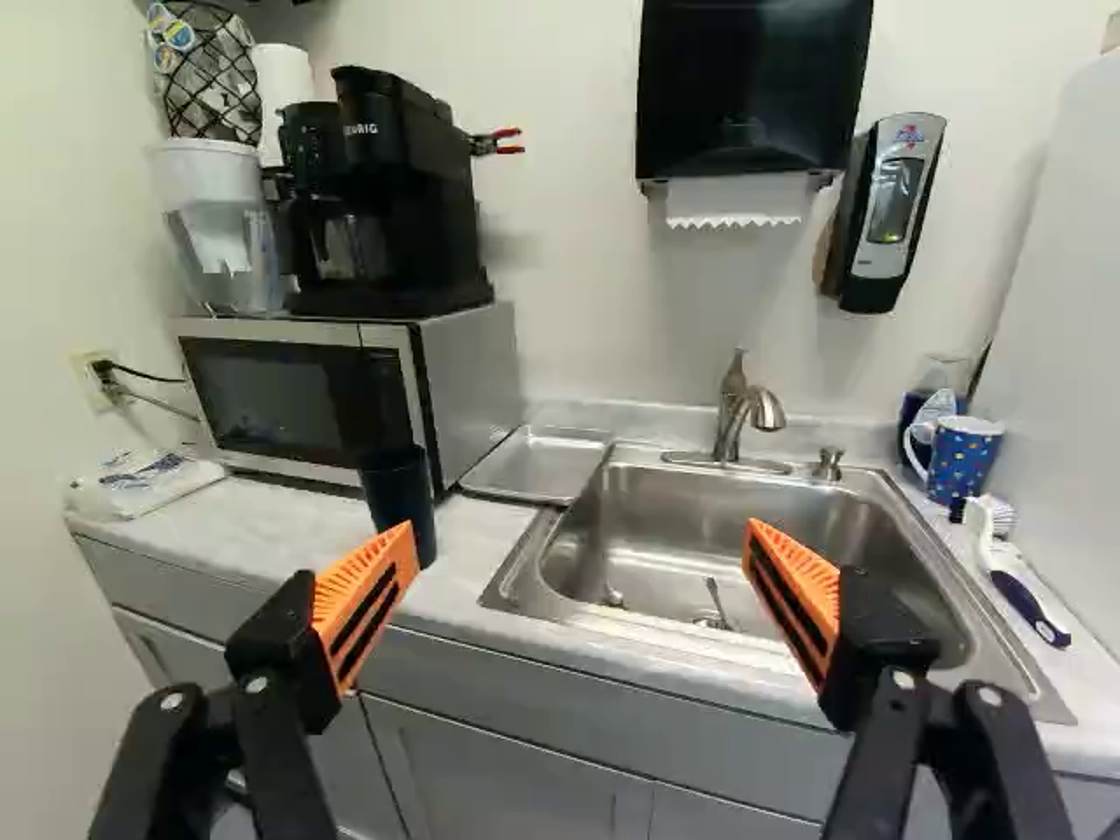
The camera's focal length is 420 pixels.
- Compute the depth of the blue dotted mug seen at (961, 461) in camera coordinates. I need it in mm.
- I'd say 682 mm.
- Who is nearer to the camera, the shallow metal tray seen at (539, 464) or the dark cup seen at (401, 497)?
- That would be the dark cup.
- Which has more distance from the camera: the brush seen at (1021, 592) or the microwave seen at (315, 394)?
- The microwave is more distant.
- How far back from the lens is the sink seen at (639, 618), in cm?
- Depth: 50.8 cm.
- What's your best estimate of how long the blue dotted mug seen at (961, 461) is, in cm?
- Looks like 16.1 cm.
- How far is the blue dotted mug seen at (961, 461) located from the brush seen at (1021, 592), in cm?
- That's roughly 25.4 cm.
